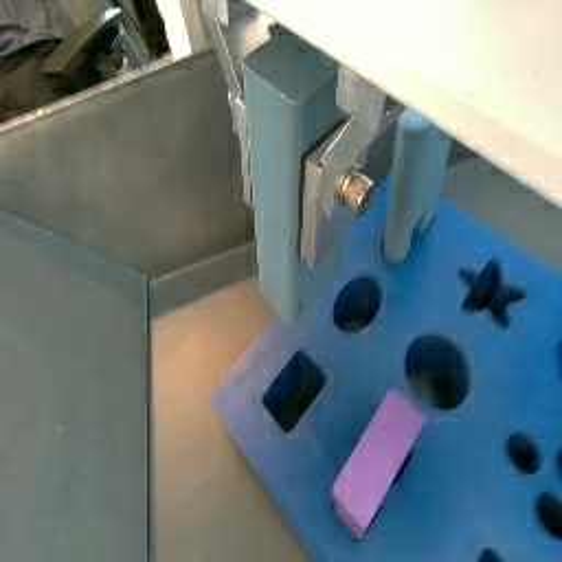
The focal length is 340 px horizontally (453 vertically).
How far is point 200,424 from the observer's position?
297mm

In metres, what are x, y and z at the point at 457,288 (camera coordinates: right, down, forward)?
(0.139, 0.004, 0.258)

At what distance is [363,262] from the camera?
0.282 meters

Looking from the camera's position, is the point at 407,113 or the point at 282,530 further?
the point at 282,530

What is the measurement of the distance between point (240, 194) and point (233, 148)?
37 mm

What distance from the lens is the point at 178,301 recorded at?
356mm

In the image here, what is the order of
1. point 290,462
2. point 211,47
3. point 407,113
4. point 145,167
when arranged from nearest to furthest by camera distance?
point 407,113 < point 290,462 < point 211,47 < point 145,167

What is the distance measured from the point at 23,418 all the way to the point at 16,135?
0.175 metres

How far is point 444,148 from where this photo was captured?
23.3cm

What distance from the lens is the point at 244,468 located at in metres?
0.276

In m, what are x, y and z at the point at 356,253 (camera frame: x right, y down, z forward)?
(0.069, -0.017, 0.287)

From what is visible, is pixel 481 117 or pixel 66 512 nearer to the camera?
pixel 481 117

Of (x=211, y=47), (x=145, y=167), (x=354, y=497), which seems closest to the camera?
(x=354, y=497)

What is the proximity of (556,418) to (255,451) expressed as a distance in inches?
7.48

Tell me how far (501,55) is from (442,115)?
1.1 centimetres

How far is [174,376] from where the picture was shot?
1.052 ft

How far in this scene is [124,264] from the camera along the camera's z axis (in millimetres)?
360

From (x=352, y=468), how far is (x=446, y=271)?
155 millimetres

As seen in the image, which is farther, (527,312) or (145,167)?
(145,167)

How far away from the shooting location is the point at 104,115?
11.51 inches

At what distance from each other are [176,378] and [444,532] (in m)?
0.229

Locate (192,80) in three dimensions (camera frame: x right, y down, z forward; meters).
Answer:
(-0.071, -0.129, 0.292)

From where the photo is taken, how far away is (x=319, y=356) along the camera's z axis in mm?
253
